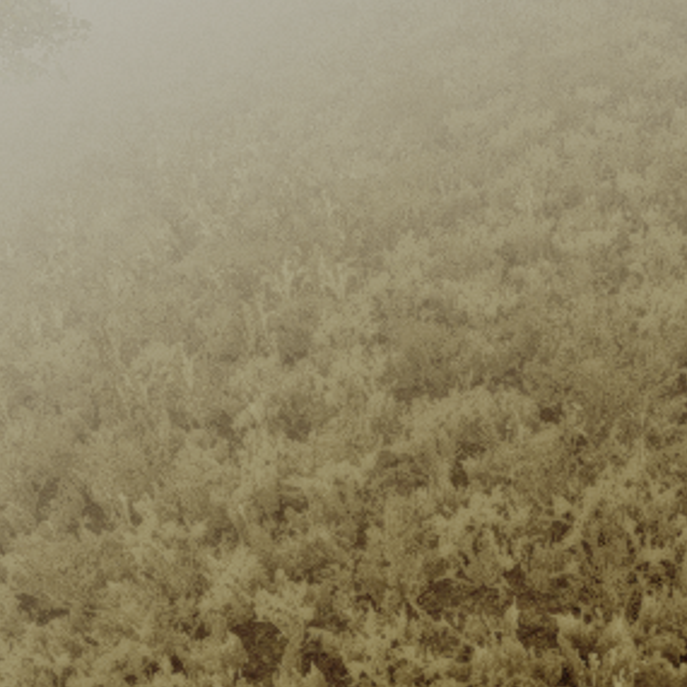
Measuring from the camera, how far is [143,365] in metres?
7.33

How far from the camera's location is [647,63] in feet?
32.7

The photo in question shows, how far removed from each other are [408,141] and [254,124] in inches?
149

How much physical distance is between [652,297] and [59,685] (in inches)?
191

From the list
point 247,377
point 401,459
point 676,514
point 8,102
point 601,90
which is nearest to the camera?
point 676,514

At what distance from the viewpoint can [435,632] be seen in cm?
447

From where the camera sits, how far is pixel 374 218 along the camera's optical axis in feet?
28.4

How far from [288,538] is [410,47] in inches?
432

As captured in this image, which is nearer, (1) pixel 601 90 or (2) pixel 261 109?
(1) pixel 601 90

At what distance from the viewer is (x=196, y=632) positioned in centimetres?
479

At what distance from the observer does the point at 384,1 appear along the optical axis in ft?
62.8

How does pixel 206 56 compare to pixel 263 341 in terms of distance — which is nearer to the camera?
pixel 263 341

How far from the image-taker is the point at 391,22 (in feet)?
58.6

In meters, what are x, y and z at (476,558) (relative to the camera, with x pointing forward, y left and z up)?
(4.63, -0.75, -1.28)

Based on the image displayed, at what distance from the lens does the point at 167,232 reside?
32.5 ft

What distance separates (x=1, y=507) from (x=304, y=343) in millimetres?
3218

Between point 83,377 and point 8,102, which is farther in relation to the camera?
point 8,102

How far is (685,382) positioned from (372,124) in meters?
6.97

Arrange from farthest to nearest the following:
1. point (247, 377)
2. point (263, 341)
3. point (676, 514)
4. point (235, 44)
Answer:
point (235, 44) → point (263, 341) → point (247, 377) → point (676, 514)

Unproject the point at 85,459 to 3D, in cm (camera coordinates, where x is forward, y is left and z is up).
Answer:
(603, 213, -94)

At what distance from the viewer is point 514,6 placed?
52.2 feet

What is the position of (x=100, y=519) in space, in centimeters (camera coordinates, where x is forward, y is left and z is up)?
(607, 203, -146)

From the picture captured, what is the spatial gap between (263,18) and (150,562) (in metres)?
20.5
